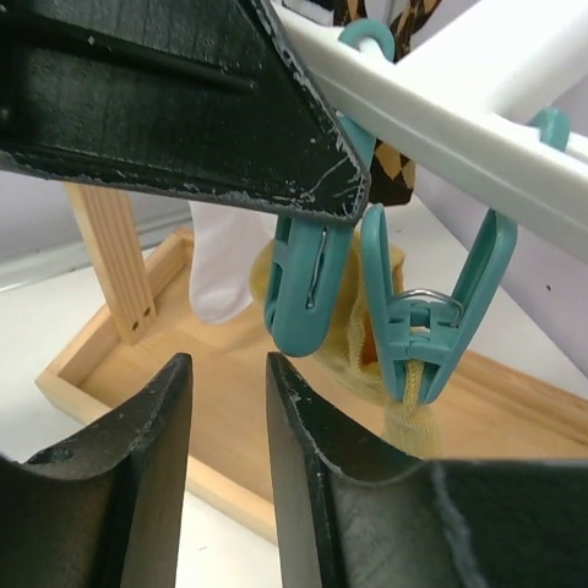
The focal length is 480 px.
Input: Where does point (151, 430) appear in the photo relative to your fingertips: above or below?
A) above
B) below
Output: B)
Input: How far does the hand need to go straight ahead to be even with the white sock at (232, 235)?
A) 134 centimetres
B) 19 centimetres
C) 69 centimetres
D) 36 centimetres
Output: B)
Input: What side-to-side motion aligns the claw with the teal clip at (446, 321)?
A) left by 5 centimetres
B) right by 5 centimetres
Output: B)
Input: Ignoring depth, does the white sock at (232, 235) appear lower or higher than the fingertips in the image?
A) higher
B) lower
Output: A)
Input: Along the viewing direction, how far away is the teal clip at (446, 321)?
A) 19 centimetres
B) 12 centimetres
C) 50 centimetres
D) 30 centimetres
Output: B)
